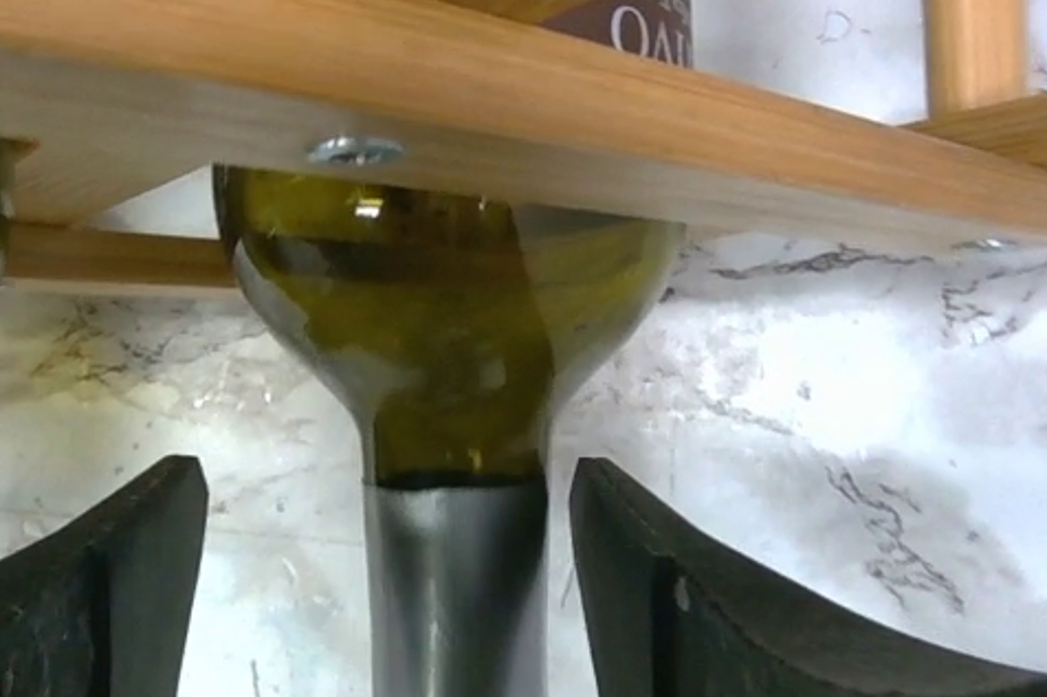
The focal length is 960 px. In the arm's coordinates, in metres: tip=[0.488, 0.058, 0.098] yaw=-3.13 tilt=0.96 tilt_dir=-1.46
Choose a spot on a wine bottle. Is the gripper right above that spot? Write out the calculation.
Wine bottle: at (447, 295)
Spot straight below the gripper: (391, 478)
Gap right in the image ~ 0.012 m
Gap up in the image ~ 0.024 m
Image right, in the arm's axes = (cos(yaw), sin(yaw)) = (cos(-3.13), sin(-3.13)) = (-1.000, -0.012)
Image up, in the arm's axes = (-sin(yaw), cos(yaw)) = (0.012, -1.000)
Move = gap right * image right + gap up * image up = 0.012 * (-1.000, -0.012) + 0.024 * (0.012, -1.000) = (-0.012, -0.024) m
Goal = tip + move = (0.488, 0.058) + (-0.012, -0.024) = (0.476, 0.034) m
Length of the move = sqrt((-0.012)**2 + (-0.024)**2) = 0.027 m
Lined up (within 0.02 m)? 0.027 >= 0.02, so no
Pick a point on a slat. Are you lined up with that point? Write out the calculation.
Slat: at (214, 34)
Spot straight below the gripper: (391, 478)
Gap right in the image ~ 0.006 m (as if seen from straight overhead; perspective puts the point's pixel left of the landing spot)
Gap up in the image ~ 0.030 m
Image right, in the arm's axes = (cos(yaw), sin(yaw)) = (cos(-3.13), sin(-3.13)) = (-1.000, -0.012)
Image up, in the arm's axes = (-sin(yaw), cos(yaw)) = (0.012, -1.000)
Move = gap right * image right + gap up * image up = 0.006 * (-1.000, -0.012) + 0.030 * (0.012, -1.000) = (-0.006, -0.030) m
Goal = tip + move = (0.488, 0.058) + (-0.006, -0.030) = (0.482, 0.028) m
Length of the move = sqrt((-0.006)**2 + (-0.030)**2) = 0.031 m
Lined up (within 0.02 m)? 0.031 >= 0.02, so no
